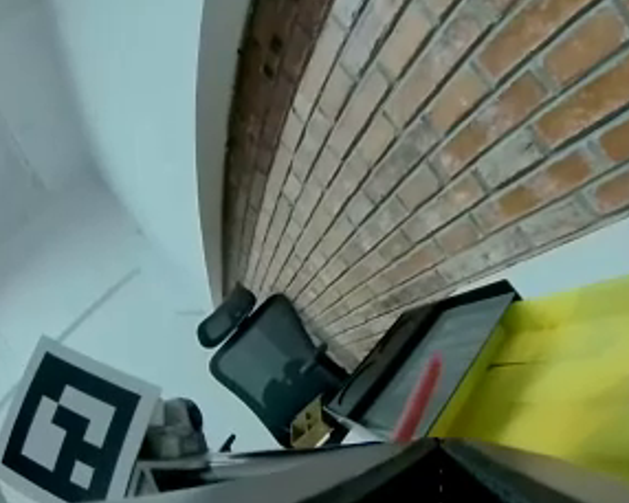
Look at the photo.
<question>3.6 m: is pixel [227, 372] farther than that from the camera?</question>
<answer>Nope</answer>
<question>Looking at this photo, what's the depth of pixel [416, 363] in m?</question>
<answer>0.36</answer>
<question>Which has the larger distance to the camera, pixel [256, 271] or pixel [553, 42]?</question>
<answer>pixel [256, 271]</answer>
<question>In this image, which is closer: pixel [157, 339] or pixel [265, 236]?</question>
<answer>pixel [265, 236]</answer>
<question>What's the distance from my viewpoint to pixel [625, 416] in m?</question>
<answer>0.14</answer>
